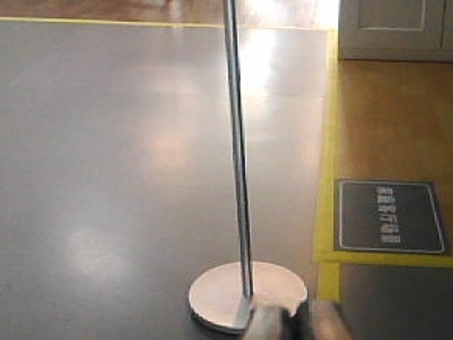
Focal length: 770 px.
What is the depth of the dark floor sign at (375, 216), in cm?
216.2
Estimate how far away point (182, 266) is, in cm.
191.6
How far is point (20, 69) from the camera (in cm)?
345.6
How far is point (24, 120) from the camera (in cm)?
288.1
